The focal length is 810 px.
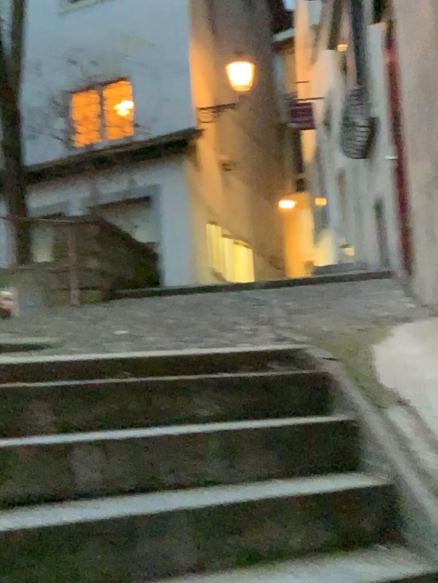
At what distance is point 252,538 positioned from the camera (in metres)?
2.15

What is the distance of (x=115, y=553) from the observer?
1989 millimetres

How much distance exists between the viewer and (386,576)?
6.40ft

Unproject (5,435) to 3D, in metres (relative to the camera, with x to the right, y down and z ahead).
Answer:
(-0.64, 0.43, 2.41)

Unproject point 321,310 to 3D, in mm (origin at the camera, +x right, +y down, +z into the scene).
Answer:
(585, 110, 4618)

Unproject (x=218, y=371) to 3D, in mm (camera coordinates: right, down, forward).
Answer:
(-2, 307, 3095)

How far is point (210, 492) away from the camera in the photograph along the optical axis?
2214mm

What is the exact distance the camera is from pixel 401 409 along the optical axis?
9.09ft

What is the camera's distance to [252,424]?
2.65 metres

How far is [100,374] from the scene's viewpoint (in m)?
2.89

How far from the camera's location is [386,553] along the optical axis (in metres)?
2.15

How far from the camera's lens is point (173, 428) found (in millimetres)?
2640
